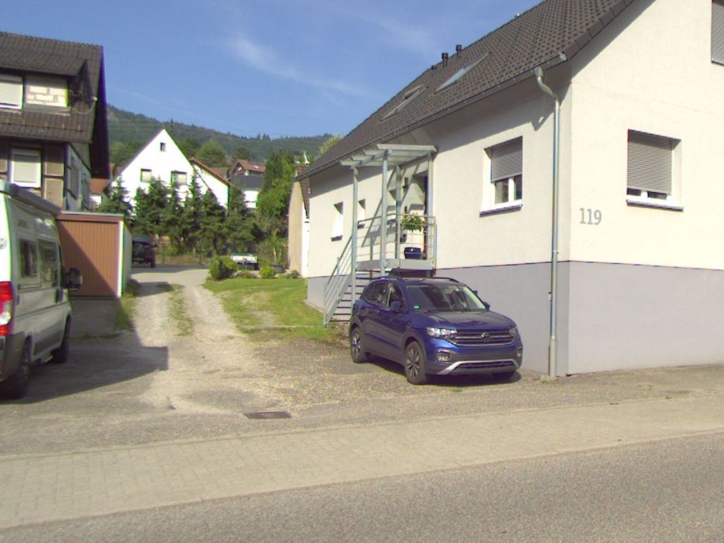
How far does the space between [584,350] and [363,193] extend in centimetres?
909

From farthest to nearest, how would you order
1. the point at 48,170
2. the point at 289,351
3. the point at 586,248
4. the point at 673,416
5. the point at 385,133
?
the point at 48,170 → the point at 385,133 → the point at 289,351 → the point at 586,248 → the point at 673,416

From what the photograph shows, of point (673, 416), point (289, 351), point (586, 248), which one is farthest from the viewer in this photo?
point (289, 351)

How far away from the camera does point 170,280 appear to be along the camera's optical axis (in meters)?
26.9

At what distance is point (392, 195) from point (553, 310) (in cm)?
677

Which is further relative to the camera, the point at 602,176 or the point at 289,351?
the point at 289,351

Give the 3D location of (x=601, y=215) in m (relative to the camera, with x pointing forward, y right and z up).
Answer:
(11.08, 4.05, 0.93)

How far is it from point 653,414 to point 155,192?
50.7m

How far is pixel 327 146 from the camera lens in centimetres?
2231

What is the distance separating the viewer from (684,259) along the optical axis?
38.9 feet

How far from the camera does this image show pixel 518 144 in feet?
39.3

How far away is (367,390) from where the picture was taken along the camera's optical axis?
965 centimetres

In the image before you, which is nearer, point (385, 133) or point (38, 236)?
point (38, 236)

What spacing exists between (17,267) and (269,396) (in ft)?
11.6

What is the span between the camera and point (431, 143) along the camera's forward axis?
15002 millimetres

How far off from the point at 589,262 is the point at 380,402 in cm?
475

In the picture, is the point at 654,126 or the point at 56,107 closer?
the point at 654,126

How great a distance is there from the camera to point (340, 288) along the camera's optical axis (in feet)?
56.2

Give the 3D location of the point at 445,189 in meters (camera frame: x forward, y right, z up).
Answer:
(14.42, 1.80, 1.67)

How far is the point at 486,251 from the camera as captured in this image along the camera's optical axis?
12889 mm

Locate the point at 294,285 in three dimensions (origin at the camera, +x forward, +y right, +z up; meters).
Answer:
(25.68, -2.37, -0.51)

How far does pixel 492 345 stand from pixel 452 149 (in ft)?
17.6

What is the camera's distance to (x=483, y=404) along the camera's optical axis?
25.4ft
